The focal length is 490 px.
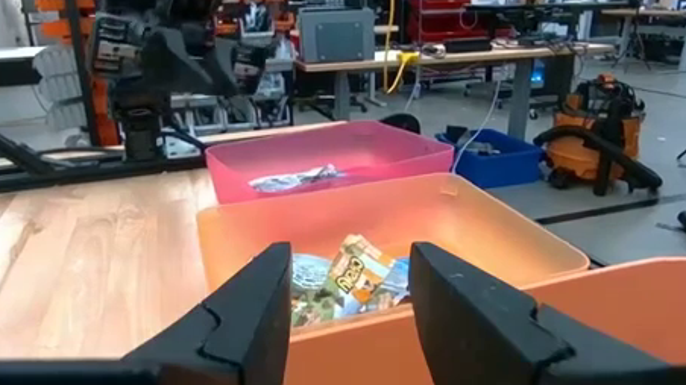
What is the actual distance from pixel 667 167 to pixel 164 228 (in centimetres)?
328.3

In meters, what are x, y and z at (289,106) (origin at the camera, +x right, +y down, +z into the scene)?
(-0.270, -0.422, 2.402)

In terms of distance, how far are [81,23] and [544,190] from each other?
2.55 metres

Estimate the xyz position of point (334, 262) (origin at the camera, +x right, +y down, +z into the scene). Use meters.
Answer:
(-0.008, 0.054, 0.384)

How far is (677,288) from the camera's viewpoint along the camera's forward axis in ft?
0.77

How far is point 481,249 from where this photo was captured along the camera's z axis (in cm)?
45.6

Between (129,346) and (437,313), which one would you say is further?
(129,346)

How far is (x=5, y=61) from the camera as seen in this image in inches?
111.39

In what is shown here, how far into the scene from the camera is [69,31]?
7.745 ft

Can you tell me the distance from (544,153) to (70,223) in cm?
278.4

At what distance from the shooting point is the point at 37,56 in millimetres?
2389

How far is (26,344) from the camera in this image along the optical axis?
357 millimetres

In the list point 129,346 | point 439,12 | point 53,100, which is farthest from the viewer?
point 439,12

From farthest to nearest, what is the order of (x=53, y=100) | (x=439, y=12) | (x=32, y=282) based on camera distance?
(x=439, y=12), (x=53, y=100), (x=32, y=282)

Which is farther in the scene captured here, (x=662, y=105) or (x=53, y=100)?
(x=662, y=105)

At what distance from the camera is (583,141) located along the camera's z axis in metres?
2.70

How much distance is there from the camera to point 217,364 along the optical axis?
0.185ft

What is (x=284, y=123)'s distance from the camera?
95.37 inches

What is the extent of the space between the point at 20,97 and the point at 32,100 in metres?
0.08

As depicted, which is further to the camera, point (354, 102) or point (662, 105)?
point (662, 105)

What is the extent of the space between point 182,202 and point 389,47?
2215 mm

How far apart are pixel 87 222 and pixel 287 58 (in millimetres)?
1850

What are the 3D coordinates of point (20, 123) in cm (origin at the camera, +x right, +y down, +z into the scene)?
(-225.4, -48.0, 324.0)
